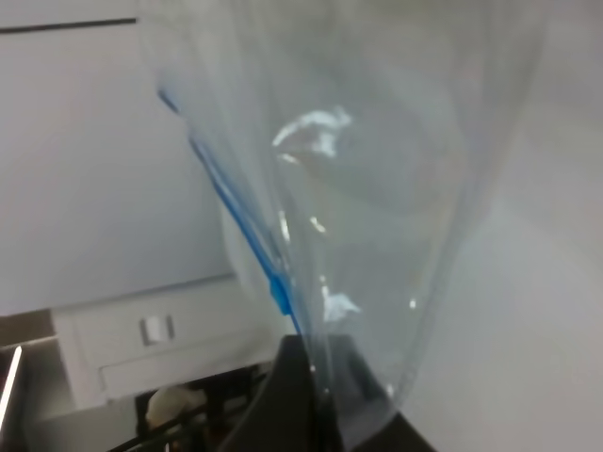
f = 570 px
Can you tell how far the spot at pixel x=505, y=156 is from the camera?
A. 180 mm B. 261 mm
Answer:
A. 180 mm
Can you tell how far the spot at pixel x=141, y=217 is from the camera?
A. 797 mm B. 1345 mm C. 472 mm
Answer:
A. 797 mm
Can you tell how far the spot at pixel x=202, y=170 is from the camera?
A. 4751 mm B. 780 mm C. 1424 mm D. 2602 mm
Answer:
B. 780 mm
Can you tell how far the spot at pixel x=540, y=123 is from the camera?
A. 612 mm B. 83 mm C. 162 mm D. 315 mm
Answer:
C. 162 mm
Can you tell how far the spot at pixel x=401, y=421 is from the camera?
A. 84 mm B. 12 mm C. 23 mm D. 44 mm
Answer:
A. 84 mm
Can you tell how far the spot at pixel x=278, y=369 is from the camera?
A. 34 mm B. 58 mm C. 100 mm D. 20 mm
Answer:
C. 100 mm
